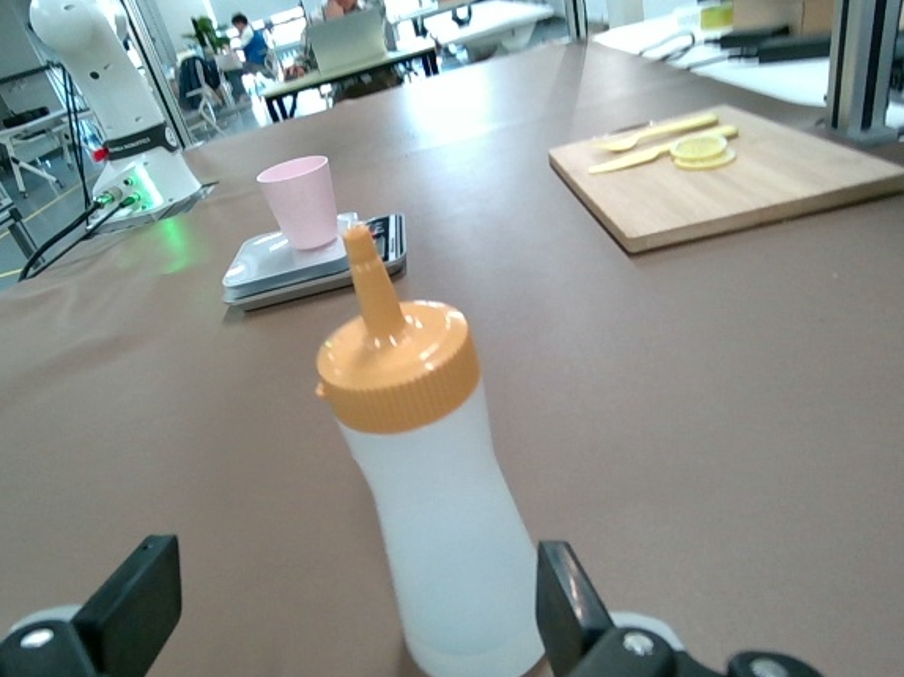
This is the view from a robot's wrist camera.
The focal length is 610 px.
The bottle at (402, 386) sits 1.9in from the gripper's fingertips.
